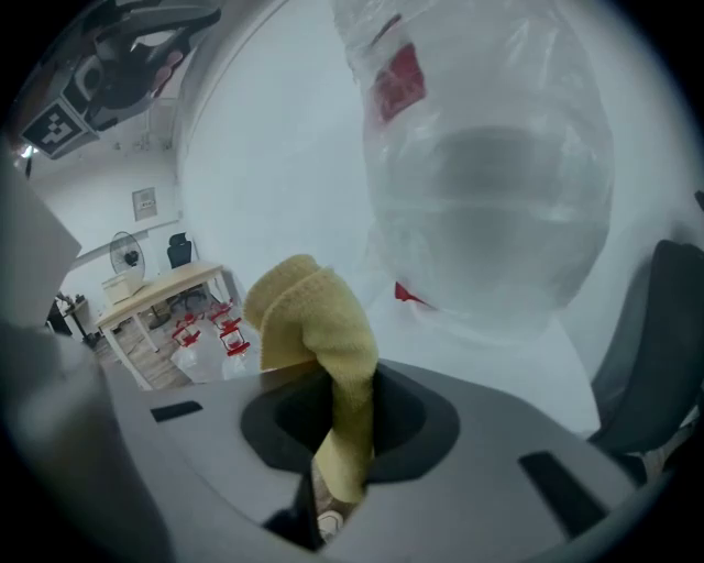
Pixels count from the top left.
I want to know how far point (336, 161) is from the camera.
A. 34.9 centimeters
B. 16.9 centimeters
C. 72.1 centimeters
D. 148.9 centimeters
A

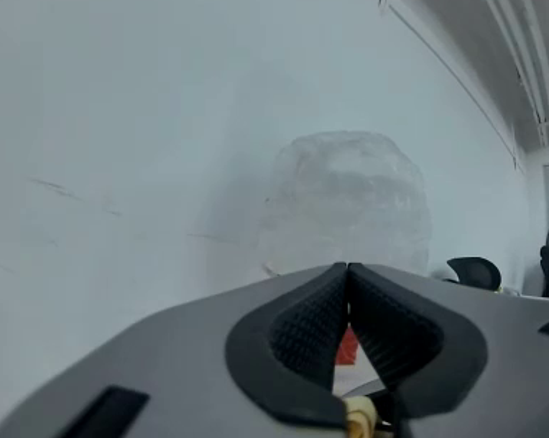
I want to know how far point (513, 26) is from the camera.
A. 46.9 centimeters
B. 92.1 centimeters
A

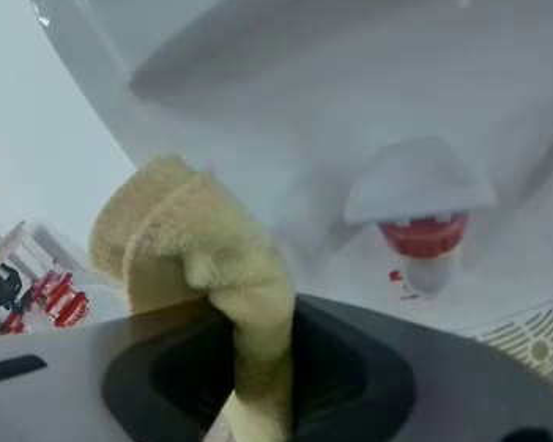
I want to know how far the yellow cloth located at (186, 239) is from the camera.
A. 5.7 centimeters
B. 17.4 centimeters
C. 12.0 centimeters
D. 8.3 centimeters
D

